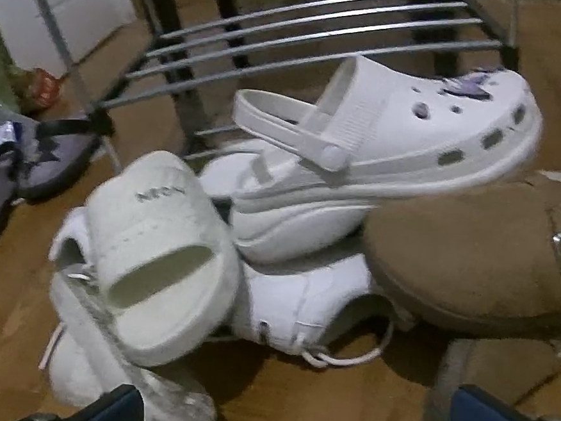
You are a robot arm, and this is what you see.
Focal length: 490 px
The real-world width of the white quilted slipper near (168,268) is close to 0.109m.
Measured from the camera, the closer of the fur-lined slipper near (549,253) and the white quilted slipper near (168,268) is the fur-lined slipper.
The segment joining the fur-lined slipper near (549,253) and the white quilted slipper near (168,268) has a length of 0.268m.
